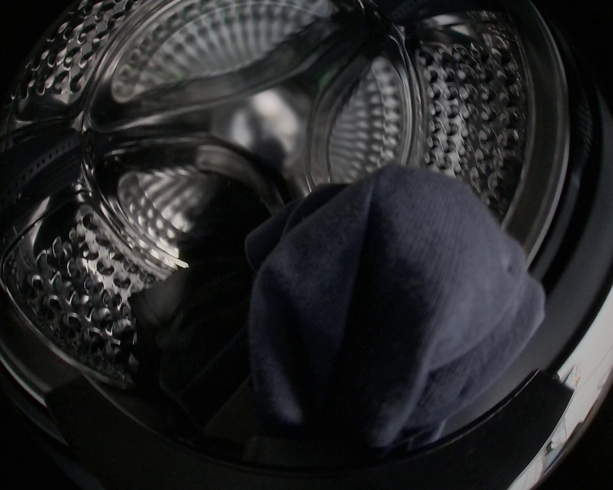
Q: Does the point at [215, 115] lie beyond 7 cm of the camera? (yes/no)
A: yes
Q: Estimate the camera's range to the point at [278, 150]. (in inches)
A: about 6.6 in
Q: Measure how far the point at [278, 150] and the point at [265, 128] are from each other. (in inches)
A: about 1.1 in
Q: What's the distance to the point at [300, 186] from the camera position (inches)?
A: about 8.1 in
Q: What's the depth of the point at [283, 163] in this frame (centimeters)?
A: about 18.0 cm
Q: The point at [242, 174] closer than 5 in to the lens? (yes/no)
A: no
